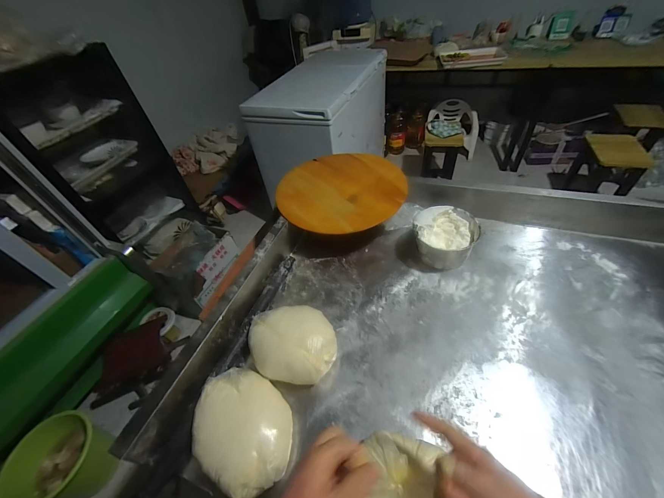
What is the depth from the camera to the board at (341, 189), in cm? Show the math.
Edge pixels: (275, 192), (408, 192)
Physical size parallel to the image plane: about 37.9 cm
Size in the image = 408 - 275 = 133 px
Focal length: about 280 px
Distance = focal length * physical size / size in the image = 280 * 37.9 / 133 = 79.8 cm
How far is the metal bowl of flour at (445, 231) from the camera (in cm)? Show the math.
Edge pixels: (413, 232), (480, 232)
Physical size parallel to the image plane: about 16.4 cm
Size in the image = 480 - 413 = 67 px
Distance = focal length * physical size / size in the image = 280 * 16.4 / 67 = 68.5 cm
